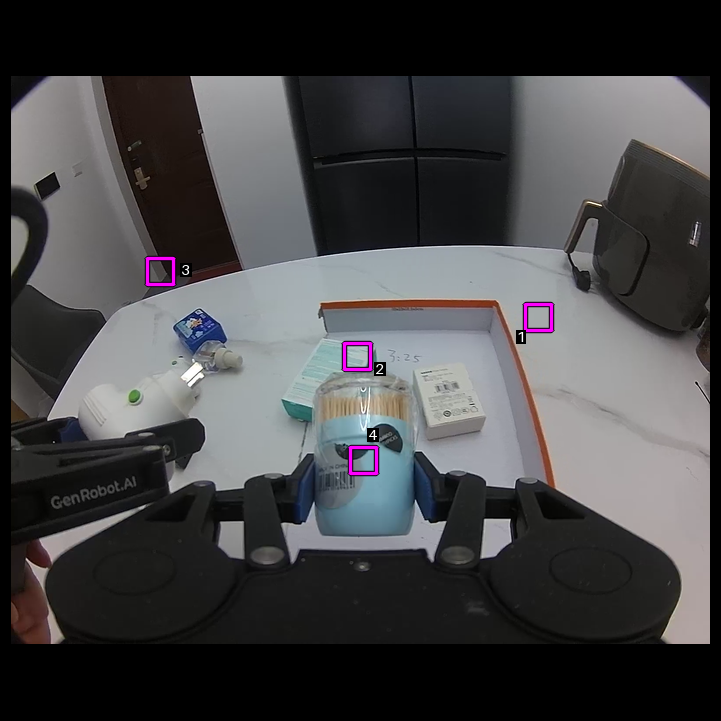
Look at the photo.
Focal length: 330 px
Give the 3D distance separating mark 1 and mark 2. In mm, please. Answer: 283 mm
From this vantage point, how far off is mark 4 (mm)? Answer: 112 mm
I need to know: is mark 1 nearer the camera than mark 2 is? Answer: No
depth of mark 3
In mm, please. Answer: 2103 mm
